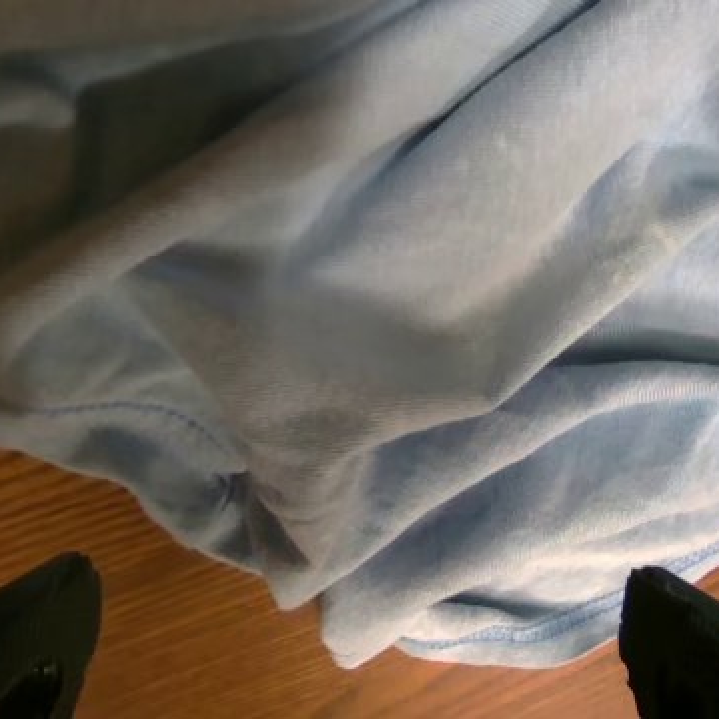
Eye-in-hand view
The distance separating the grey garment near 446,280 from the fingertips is 7 cm.
